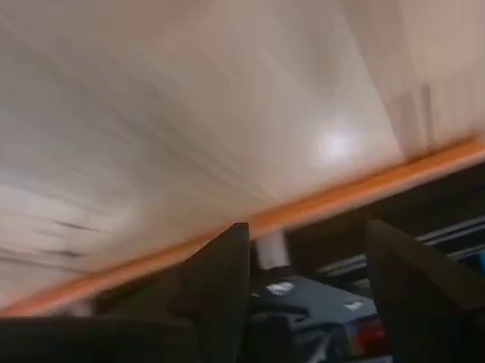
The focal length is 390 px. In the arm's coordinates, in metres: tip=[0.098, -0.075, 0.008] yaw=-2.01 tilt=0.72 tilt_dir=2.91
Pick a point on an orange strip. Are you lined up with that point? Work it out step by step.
Orange strip: at (373, 187)
Where the gripper would land if lowered straight down: (294, 159)
Gap right in the image ≈ 0.031 m
Gap up in the image ≈ -0.024 m
Image right, in the arm's axes = (cos(yaw), sin(yaw)) = (cos(-2.01), sin(-2.01)) = (-0.425, -0.905)
Image up, in the arm's axes = (-sin(yaw), cos(yaw)) = (0.905, -0.425)
Move = gap right × image right + gap up × image up = 0.031 × (-0.425, -0.905) + (-0.024) × (0.905, -0.425) = (-0.035, -0.018) m
Goal = tip + move = (0.098, -0.075) + (-0.035, -0.018) = (0.063, -0.093) m
Length of the move = √((-0.035)² + (-0.018)²) = 0.039 m
Lined up (within 0.02 m)? 0.039 ≥ 0.02, so no
